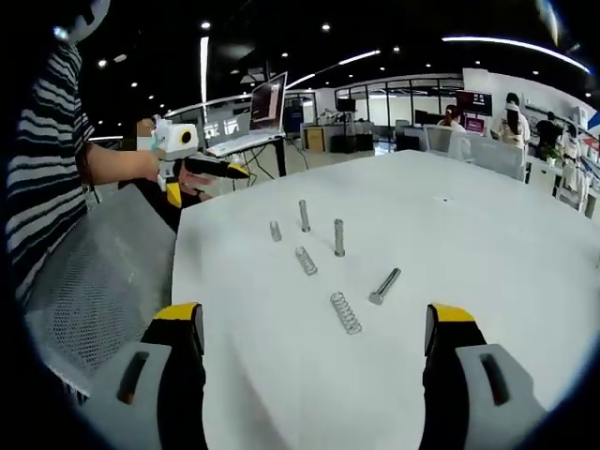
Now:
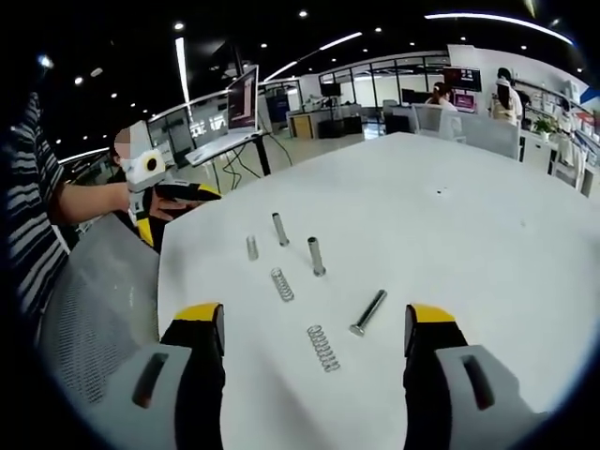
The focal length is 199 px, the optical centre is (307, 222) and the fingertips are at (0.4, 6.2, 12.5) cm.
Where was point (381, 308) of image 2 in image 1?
[396, 282]
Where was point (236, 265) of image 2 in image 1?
[260, 244]
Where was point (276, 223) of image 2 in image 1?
[301, 210]
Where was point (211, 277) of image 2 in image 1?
[235, 253]
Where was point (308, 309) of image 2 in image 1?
[330, 282]
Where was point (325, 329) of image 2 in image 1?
[346, 297]
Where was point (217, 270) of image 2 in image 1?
[239, 248]
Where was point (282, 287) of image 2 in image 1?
[306, 263]
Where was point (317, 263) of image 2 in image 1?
[338, 245]
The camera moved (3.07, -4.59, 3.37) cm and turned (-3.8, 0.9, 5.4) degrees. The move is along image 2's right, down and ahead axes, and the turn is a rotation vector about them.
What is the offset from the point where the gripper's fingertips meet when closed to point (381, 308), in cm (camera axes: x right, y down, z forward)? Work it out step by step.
In image 1: (396, 282)
Lens distortion: too large to triangulate
Depth by eye: about 19.6 cm
Right of the camera: about 8.3 cm
Down from the camera: about 9.7 cm
From the fingertips = (right, down, depth) - fingertips = (8.3, 9.7, 19.6) - (0.4, 6.2, 12.5) = (7.9, 3.5, 7.1) cm
Between the fingers? no
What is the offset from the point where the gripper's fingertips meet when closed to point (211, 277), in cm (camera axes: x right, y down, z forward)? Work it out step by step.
In image 1: (235, 253)
Lens distortion: too large to triangulate
Depth by eye: about 29.3 cm
Right of the camera: about -15.9 cm
Down from the camera: about 9.1 cm
From the fingertips = (right, down, depth) - fingertips = (-15.9, 9.1, 29.3) - (0.4, 6.2, 12.5) = (-16.3, 2.9, 16.8) cm
Between the fingers? no
